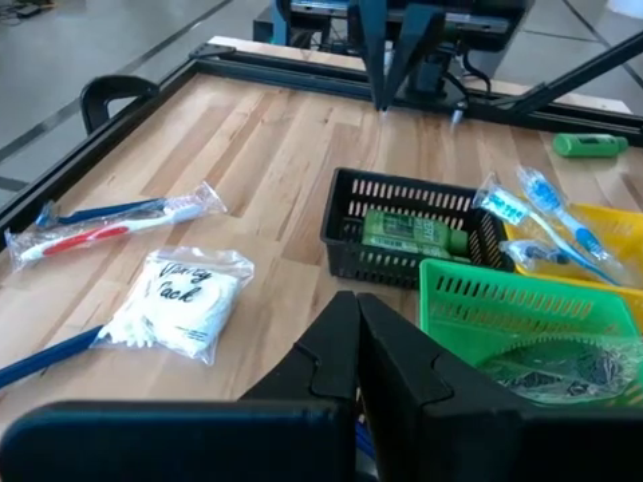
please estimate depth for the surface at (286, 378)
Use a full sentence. The camera sees the surface at (286, 378) at a depth of 6.5cm.
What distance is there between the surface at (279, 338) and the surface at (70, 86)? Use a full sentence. In the real scene, the surface at (279, 338) and the surface at (70, 86) are separated by 283.0cm, point to point.
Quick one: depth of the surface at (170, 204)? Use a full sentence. From the lens, the surface at (170, 204) is about 42.3cm away.
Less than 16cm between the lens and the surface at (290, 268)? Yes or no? no
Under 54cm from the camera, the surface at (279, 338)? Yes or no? yes
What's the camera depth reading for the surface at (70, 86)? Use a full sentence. The distance between the camera and the surface at (70, 86) comes out to 254.4cm.
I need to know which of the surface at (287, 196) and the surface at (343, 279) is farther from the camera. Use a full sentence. Of the surface at (287, 196) and the surface at (343, 279), the one farther from the camera is the surface at (287, 196).
